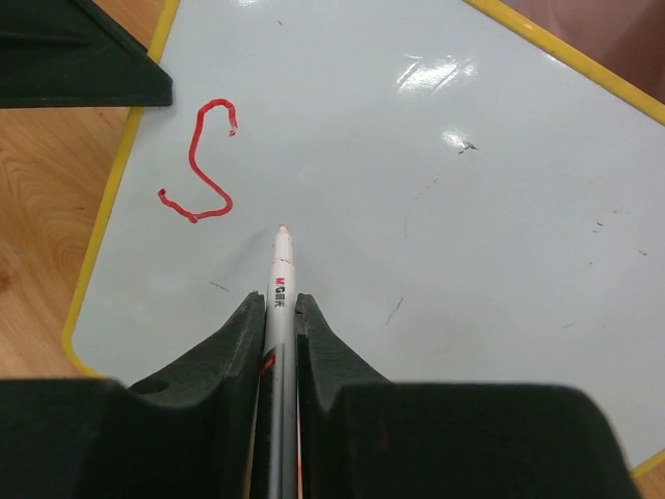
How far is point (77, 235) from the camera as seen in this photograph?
1.070 feet

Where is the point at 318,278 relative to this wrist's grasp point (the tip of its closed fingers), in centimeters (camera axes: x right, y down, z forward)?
(1.0, -0.4, 7.8)

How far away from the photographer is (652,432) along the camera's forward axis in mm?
265

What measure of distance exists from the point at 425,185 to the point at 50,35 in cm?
15.8

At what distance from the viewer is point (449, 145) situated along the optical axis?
0.631ft

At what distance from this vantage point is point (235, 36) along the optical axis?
0.575 ft

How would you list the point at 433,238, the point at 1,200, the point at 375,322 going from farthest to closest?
the point at 1,200, the point at 375,322, the point at 433,238

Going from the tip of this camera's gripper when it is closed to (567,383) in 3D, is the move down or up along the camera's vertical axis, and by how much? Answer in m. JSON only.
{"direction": "down", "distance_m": 0.053}

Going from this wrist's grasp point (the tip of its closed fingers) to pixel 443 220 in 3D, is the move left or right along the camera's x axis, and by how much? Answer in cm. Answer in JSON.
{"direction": "right", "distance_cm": 6.7}

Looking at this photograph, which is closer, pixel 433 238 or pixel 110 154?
pixel 433 238

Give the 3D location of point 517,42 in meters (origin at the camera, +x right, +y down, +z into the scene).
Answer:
(0.070, -0.079, 0.175)

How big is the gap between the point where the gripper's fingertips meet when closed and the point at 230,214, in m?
0.080

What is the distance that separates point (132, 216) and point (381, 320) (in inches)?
5.42

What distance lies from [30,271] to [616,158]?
0.359m

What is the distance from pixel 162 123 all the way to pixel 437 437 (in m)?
0.193

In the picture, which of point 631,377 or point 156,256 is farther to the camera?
point 631,377

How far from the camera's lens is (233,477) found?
78 mm

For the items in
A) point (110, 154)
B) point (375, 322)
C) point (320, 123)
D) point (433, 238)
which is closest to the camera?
point (320, 123)

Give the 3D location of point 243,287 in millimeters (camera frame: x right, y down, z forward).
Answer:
(-47, 20, 233)

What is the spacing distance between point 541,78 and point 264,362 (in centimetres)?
15.3

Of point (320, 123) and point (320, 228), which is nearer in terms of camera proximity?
point (320, 123)

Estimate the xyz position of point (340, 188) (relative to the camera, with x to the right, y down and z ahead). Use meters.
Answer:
(0.003, -0.028, 0.203)

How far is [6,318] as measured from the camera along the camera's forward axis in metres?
0.291

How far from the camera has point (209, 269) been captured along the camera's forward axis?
22.8 cm

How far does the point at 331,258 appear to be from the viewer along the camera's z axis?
0.220 meters

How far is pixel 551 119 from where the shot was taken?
187 mm

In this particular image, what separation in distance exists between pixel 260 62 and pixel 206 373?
14.0 centimetres
